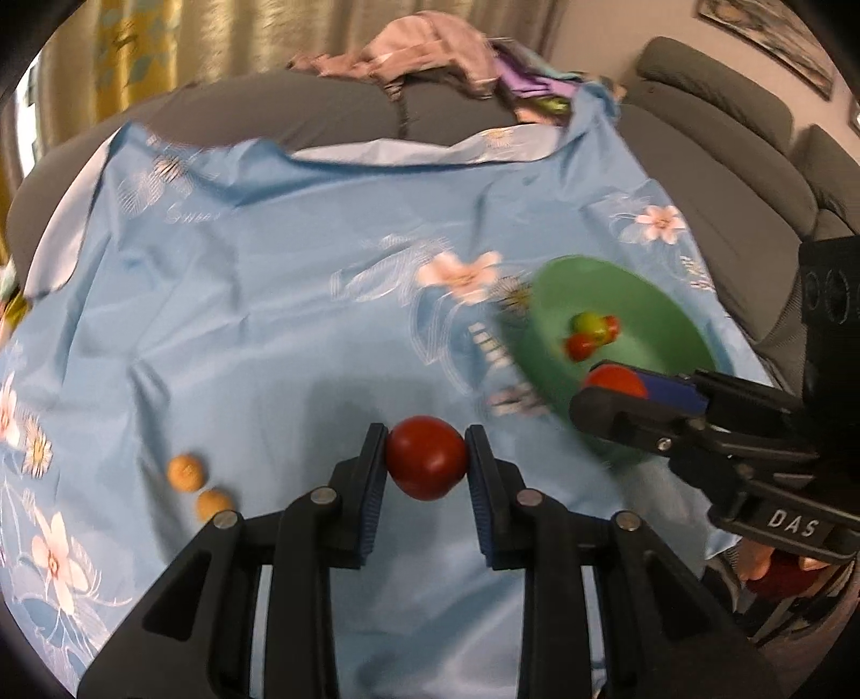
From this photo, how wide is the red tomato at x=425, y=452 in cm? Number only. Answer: 2.8
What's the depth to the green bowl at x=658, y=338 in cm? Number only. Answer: 29.7
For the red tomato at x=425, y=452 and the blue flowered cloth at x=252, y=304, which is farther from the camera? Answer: blue flowered cloth
